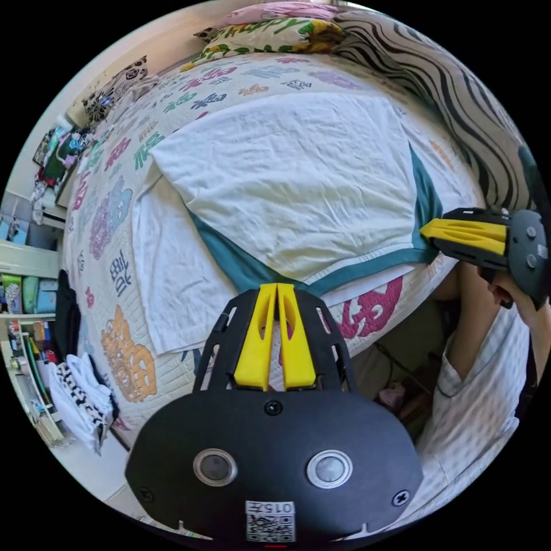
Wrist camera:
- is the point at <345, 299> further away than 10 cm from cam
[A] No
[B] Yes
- [B]
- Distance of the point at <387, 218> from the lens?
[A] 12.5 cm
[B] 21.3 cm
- [B]
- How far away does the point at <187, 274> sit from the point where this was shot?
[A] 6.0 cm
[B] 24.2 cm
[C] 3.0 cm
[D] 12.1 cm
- [B]
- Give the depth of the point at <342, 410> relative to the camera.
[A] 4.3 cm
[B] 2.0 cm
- [A]
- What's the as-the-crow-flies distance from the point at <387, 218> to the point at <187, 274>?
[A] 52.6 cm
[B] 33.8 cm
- [B]
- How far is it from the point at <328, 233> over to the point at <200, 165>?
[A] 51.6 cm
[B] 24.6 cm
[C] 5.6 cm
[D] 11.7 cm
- [B]
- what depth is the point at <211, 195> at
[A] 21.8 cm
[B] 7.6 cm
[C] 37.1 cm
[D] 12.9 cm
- [A]
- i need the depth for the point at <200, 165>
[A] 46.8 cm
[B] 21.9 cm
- [B]
